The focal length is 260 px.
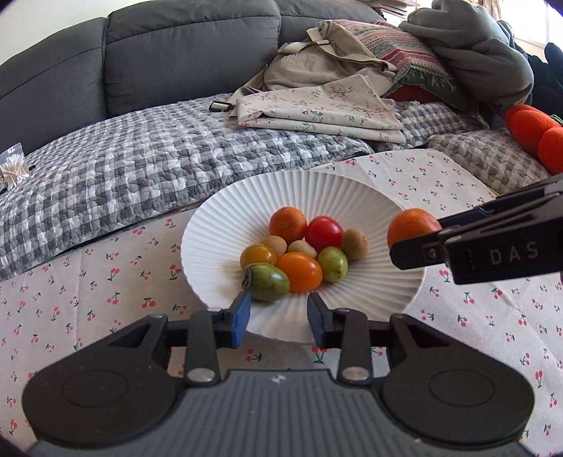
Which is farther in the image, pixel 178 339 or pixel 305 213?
pixel 305 213

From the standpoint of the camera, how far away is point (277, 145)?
37.0 centimetres

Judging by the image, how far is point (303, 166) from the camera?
363 mm

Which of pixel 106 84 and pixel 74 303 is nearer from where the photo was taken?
pixel 74 303

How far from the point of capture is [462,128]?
0.507 meters

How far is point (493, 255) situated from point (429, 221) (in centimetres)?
8.3

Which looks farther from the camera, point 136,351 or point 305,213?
point 305,213

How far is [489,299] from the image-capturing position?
198 mm

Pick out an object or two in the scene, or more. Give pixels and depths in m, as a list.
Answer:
- plate [352, 196]: 0.281 m
- green fruit [267, 282]: 0.178 m

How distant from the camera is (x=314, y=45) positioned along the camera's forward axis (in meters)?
0.605

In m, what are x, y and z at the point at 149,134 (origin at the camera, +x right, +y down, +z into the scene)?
(-0.221, -0.176, 0.387)

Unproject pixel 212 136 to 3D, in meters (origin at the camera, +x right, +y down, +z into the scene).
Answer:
(-0.102, -0.156, 0.377)

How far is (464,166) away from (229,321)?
1.657ft

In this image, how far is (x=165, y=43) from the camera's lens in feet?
1.901

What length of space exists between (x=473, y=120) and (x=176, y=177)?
29.21 inches

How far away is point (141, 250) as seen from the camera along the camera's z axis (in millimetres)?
269

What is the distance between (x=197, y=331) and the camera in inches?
3.38

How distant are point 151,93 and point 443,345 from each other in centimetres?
83.3
